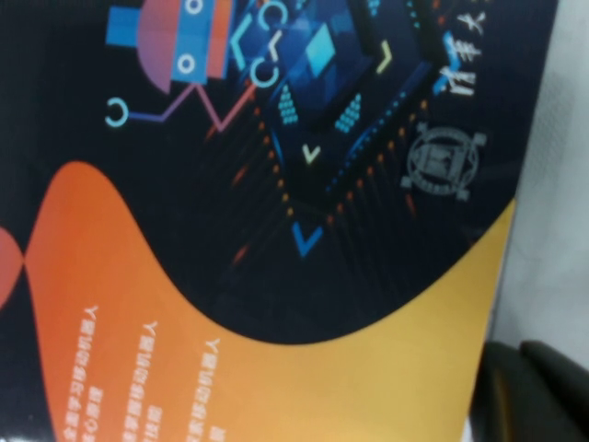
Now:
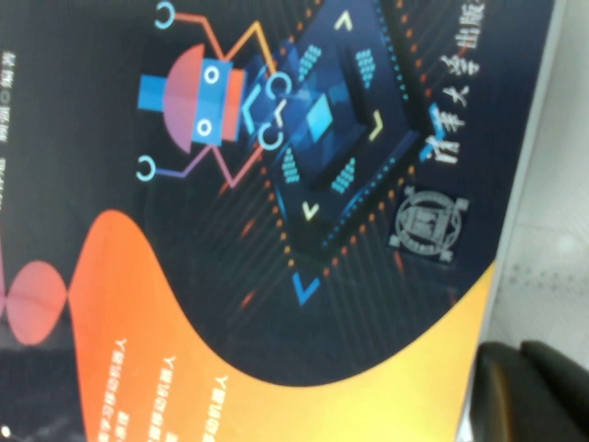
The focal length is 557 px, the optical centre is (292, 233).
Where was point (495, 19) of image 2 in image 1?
out of view
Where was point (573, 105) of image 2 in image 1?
out of view
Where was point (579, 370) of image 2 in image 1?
on the gripper
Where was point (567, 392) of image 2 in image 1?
on the gripper
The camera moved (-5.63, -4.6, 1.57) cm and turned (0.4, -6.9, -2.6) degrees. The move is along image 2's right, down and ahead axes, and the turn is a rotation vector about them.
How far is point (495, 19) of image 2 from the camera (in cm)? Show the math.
Same point in image 1: out of view, so can't triangulate
Estimated depth ≈ 10.6 cm
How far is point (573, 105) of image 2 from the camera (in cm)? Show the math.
Same point in image 1: out of view, so can't triangulate
Estimated depth ≈ 12.7 cm
